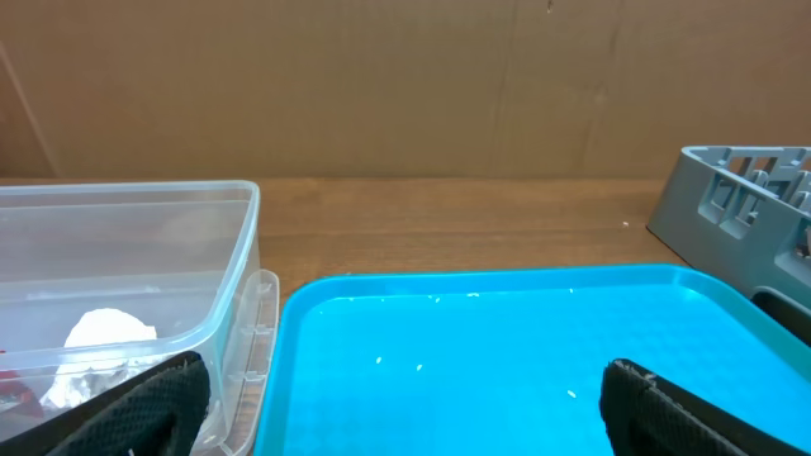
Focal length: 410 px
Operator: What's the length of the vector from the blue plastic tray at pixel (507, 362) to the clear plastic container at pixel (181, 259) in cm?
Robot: About 29.2 cm, straight-line.
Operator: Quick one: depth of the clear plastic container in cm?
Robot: Maybe 36.6 cm.
